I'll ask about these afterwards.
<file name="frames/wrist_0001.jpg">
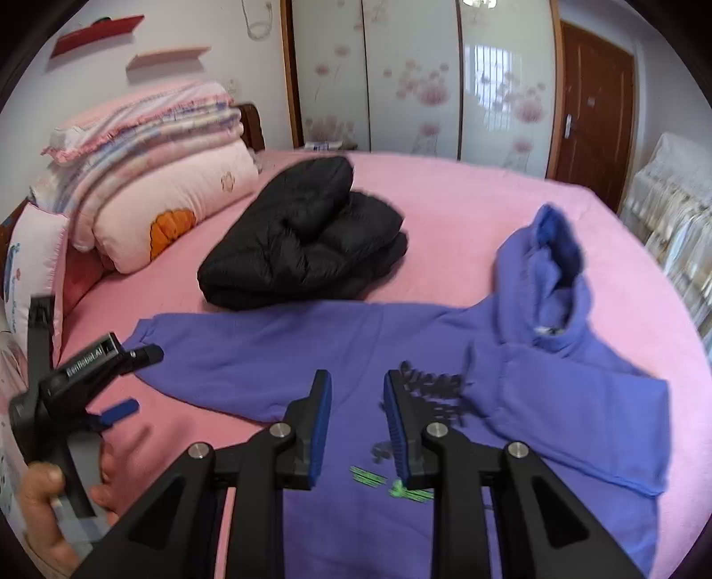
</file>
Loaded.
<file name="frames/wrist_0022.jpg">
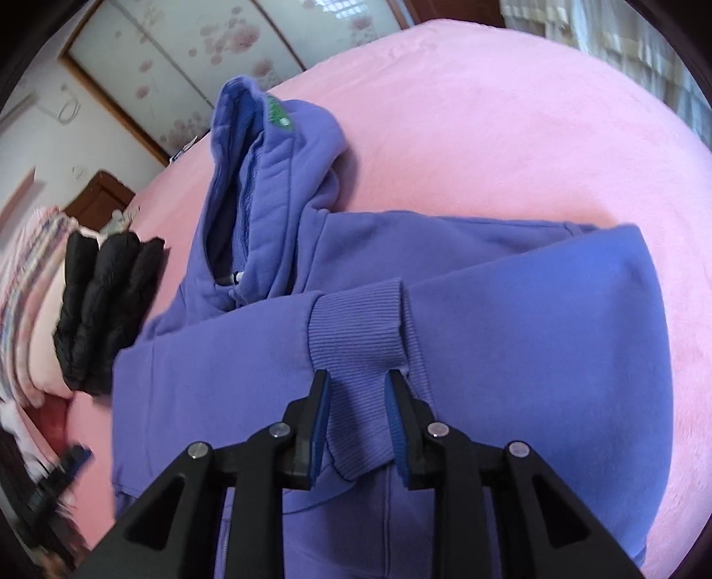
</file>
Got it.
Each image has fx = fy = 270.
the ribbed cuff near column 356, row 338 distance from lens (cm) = 13.0
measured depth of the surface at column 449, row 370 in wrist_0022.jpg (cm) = 11.8
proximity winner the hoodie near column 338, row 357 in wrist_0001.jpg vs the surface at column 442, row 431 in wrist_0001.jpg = surface at column 442, row 431 in wrist_0001.jpg
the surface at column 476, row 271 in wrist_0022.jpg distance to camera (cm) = 12.9
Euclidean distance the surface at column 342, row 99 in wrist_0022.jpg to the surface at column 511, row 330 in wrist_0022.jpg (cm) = 45.5
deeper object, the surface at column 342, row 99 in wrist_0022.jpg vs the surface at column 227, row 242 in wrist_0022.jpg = surface at column 342, row 99 in wrist_0022.jpg
